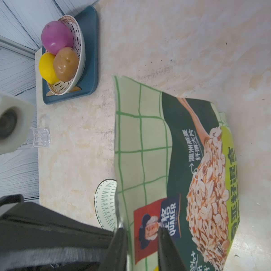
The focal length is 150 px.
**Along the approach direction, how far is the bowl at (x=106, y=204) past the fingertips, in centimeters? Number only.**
19.4

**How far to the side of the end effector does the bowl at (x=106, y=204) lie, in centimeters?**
9.3 left

